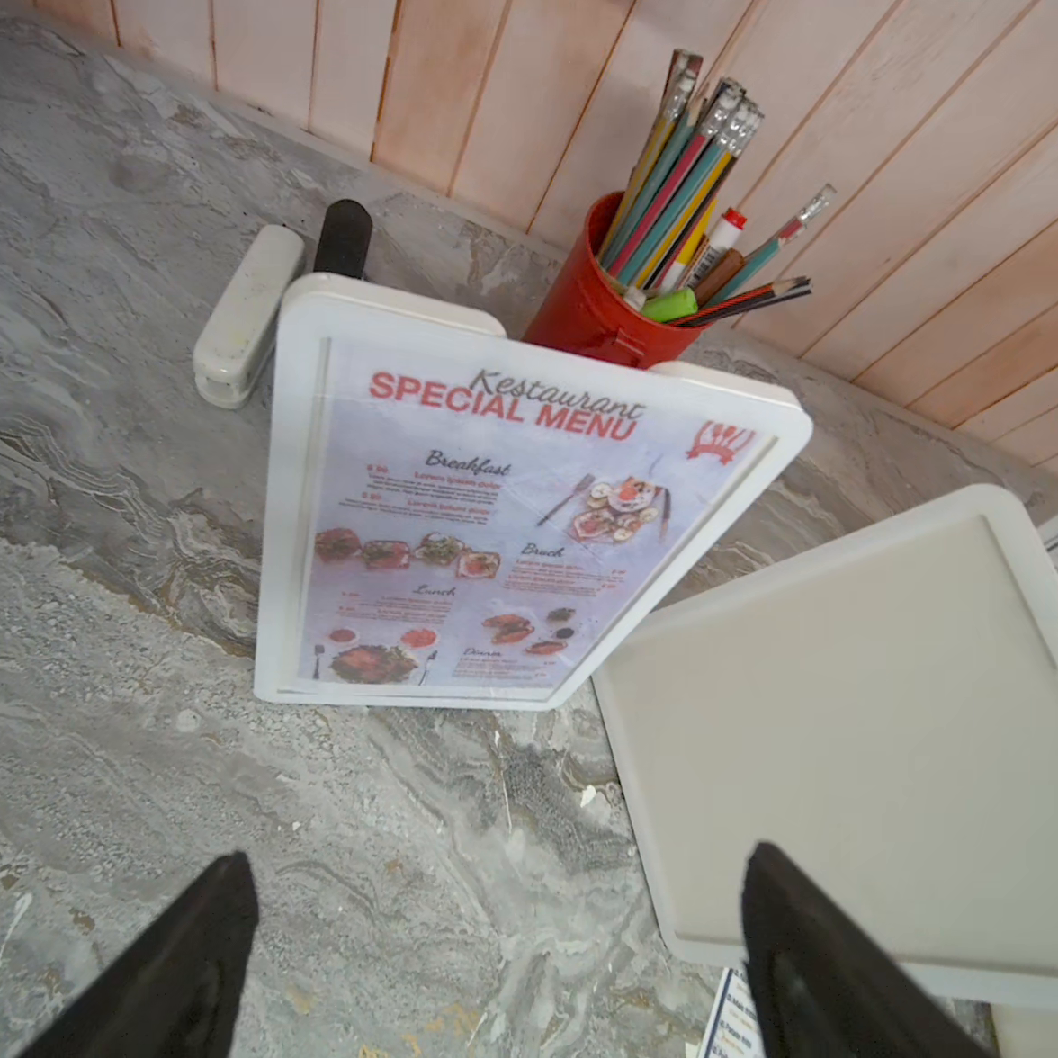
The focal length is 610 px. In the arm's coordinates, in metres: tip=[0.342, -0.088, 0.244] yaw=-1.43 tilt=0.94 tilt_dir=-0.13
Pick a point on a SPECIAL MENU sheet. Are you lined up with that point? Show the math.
SPECIAL MENU sheet: at (488, 539)
Going straight down, the gripper lands at: (334, 838)
Offset right in the image ≈ 0.030 m
Offset up in the image ≈ 0.096 m
Image right, in the arm's axes = (cos(yaw), sin(yaw)) = (cos(-1.43), sin(-1.43)) = (0.140, -0.990)
Image up, in the arm's axes = (-sin(yaw), cos(yaw)) = (0.990, 0.140)
Move = offset right × image right + offset up × image up = 0.030 × (0.140, -0.990) + 0.096 × (0.990, 0.140) = (0.099, -0.016) m
Goal = tip + move = (0.342, -0.088) + (0.099, -0.016) = (0.441, -0.104) m
Distance to move = √(0.099² + (-0.016)²) = 0.100 m
Lined up (within 0.02 m)? 0.100 ≥ 0.02, so no
